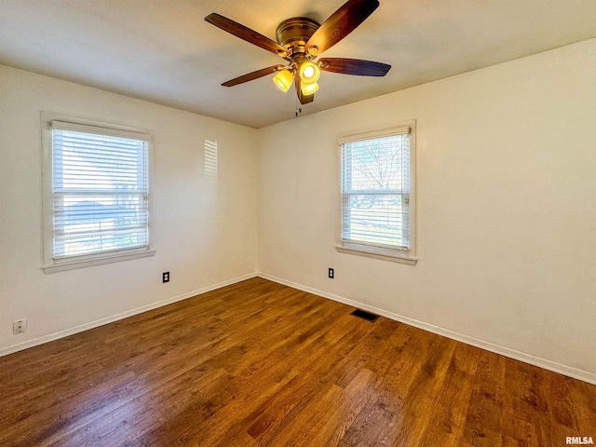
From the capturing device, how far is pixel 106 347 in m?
2.30

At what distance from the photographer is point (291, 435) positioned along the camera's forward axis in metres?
1.45

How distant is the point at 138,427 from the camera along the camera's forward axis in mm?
1492

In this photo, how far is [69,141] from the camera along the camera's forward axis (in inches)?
97.2

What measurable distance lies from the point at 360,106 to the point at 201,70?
5.54 feet

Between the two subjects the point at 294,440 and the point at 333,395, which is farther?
the point at 333,395

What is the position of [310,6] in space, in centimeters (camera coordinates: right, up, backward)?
(7, 123, -150)

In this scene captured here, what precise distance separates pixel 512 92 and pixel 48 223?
4101 millimetres

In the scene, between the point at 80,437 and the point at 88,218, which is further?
the point at 88,218

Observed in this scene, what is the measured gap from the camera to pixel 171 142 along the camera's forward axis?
10.5 feet

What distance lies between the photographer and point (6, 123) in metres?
2.16

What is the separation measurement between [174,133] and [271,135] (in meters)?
1.35

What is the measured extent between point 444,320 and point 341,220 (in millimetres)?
1478

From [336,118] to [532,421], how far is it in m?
3.05

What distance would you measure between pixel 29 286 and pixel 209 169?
85.1 inches

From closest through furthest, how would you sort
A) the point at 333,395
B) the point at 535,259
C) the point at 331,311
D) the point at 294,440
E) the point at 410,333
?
the point at 294,440
the point at 333,395
the point at 535,259
the point at 410,333
the point at 331,311

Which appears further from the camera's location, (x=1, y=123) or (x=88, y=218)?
(x=88, y=218)

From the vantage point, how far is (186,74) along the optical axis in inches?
91.0

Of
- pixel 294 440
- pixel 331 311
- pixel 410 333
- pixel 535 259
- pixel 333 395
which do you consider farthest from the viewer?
pixel 331 311

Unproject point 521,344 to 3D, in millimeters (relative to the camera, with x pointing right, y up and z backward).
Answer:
(1808, -974, -2131)

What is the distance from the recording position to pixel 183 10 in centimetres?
153

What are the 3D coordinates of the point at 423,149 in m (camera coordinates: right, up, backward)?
(1.21, 0.72, -2.56)

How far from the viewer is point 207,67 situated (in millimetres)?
2176
